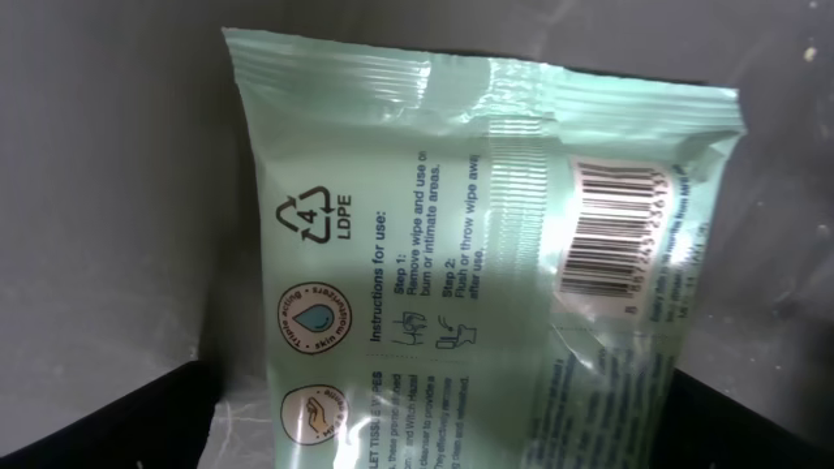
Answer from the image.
After turning the image 90 degrees counterclockwise, is the teal packet at 488,188 above or below the barcode?
Below.
If a robot asked for the item further right, in the camera's view, chose wrongly, which did it take, the teal packet at 488,188 or the barcode?
The teal packet.
